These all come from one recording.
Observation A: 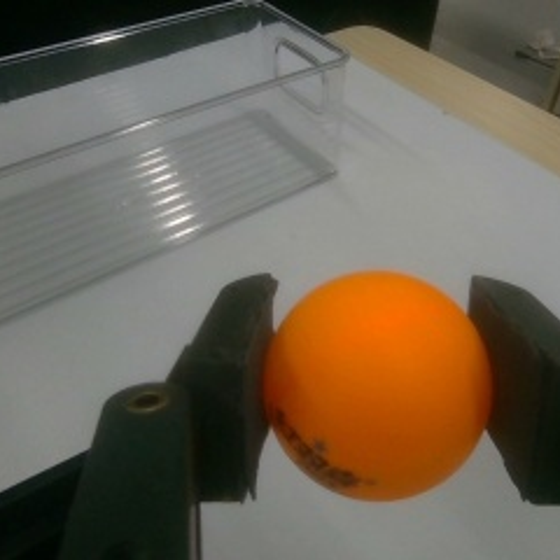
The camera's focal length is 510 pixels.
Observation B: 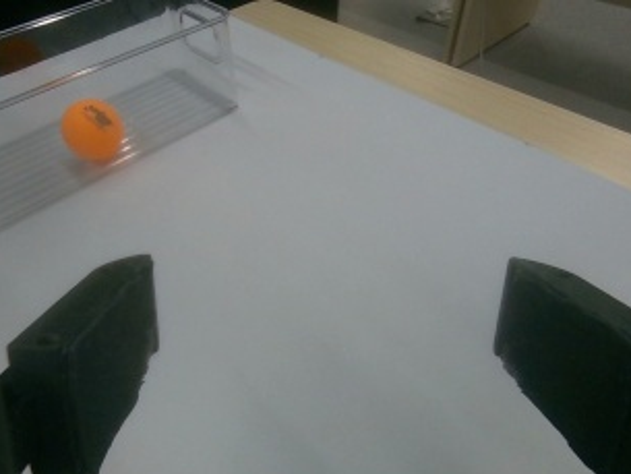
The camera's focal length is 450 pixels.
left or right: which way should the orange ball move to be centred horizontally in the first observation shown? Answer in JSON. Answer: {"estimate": "left"}
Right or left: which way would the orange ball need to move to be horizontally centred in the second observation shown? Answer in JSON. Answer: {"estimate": "right"}
